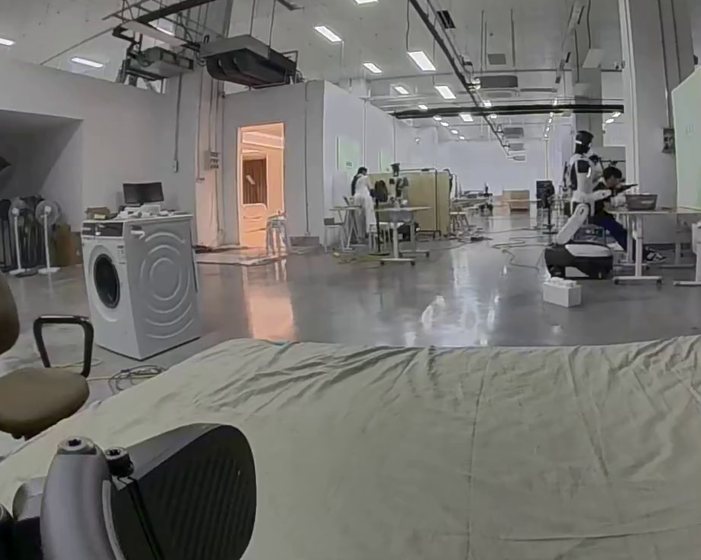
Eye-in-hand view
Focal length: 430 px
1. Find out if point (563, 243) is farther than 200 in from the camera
No.
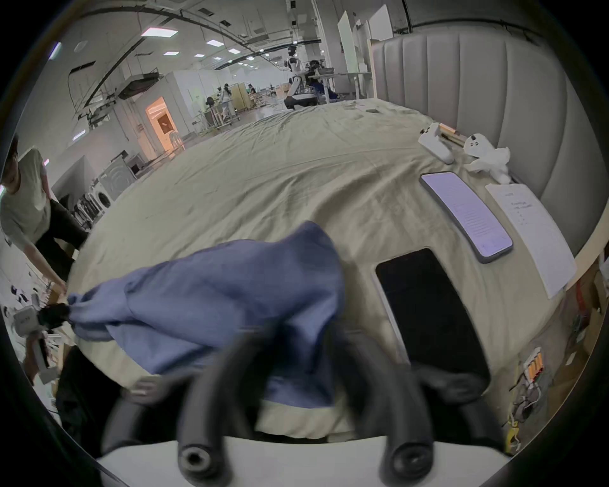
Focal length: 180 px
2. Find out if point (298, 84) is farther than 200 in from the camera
No.
